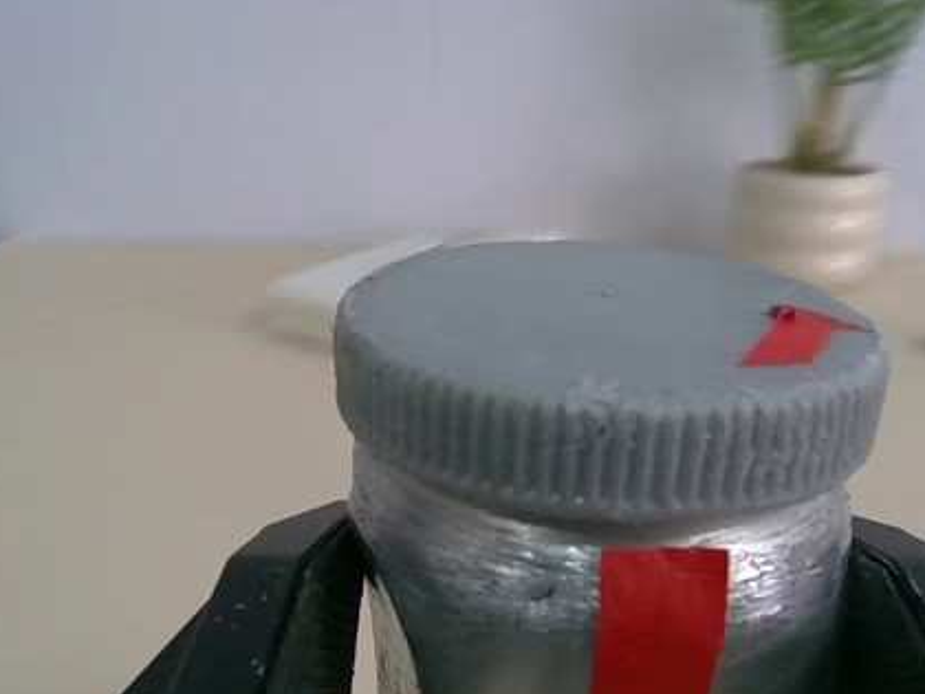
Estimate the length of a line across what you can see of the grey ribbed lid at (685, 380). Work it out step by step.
Real size ≈ 4.4 cm
Endpoints: (338, 380), (884, 380)
Apparent size = 884 - 338 = 546 px
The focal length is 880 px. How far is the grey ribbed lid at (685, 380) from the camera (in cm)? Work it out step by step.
Depth = focal length · real size / apparent size = 880 · 4.4 / 546 = 7.1 cm
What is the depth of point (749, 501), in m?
0.064
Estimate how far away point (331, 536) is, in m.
0.083
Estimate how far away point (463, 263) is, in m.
0.095
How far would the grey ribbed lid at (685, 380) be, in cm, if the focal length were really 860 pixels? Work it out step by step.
Depth = focal length · real size / apparent size = 860 · 4.4 / 546 = 6.9 cm
